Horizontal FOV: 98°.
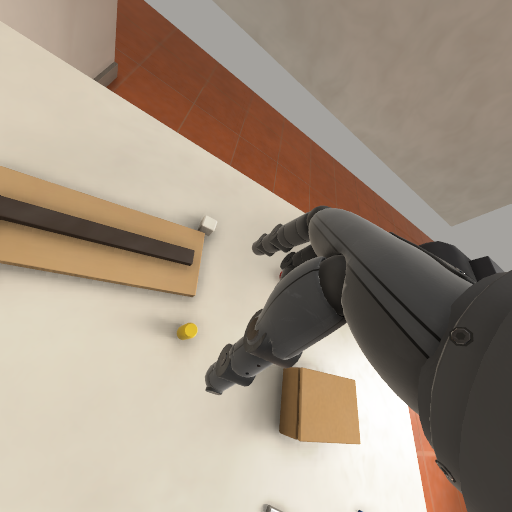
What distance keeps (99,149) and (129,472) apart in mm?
419

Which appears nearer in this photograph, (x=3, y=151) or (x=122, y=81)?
(x=3, y=151)

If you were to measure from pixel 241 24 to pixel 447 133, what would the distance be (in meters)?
3.270

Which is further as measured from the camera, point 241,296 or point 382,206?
point 382,206

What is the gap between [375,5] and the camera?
2.351 meters

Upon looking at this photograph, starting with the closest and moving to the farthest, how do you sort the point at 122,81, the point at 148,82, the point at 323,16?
1. the point at 122,81
2. the point at 148,82
3. the point at 323,16

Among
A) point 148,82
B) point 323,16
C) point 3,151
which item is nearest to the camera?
point 3,151

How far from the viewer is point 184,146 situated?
435 mm

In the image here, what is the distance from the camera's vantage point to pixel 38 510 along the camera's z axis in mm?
190

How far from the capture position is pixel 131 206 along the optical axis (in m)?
0.332

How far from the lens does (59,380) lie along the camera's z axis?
22.5cm

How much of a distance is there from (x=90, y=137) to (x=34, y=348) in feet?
0.986

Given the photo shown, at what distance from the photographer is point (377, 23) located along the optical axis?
2.459 metres

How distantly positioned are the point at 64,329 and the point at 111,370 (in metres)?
0.068

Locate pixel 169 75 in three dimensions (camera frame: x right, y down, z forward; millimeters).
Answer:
(-642, -1340, 1625)

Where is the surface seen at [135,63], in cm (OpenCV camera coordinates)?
(-81.6, -130.3, 148.3)

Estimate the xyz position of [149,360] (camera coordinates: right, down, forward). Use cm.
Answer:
(-13.3, 13.0, 27.3)

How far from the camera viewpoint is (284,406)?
1.102ft

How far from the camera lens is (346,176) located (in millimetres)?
2727

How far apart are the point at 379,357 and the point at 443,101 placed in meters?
4.400

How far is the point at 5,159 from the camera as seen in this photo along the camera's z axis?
26.8 cm

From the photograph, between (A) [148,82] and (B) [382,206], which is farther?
(B) [382,206]

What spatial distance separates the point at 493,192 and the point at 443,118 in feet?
6.737
